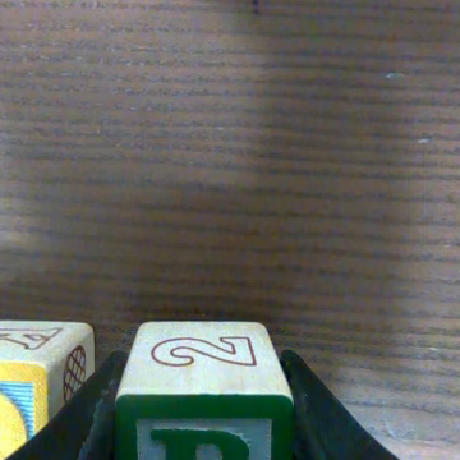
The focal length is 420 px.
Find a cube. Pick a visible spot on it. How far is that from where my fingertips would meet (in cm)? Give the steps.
Where the fingertips would meet: at (191, 377), depth ≈ 9.5 cm
Cube: at (202, 396), depth ≈ 6.9 cm
Forward = object depth - fingertip depth = 6.9 - 9.5 = -2.6 cm
Right of the fingertips ≈ 0.2 cm
Down from the fingertips ≈ -0.6 cm
Straight-line distance = √(forward² + right² + down²) = √((-2.6)² + 0.2² + (-0.6)²) = 2.7 cm
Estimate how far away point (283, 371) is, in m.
0.081
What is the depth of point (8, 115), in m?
0.107
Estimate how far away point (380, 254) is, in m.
0.103
